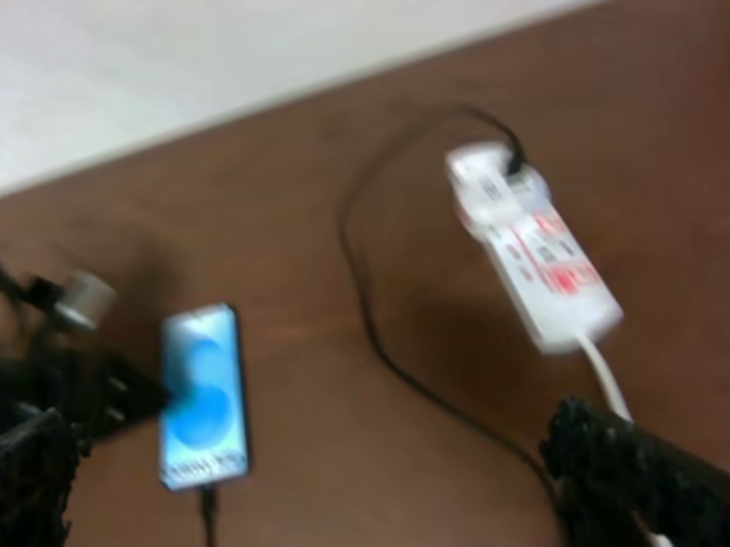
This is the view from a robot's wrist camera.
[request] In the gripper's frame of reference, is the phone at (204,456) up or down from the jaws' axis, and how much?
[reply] Down by 23.7cm
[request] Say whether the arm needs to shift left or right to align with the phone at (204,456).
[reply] Left
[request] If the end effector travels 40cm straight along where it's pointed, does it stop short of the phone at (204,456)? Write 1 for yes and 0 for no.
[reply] 0
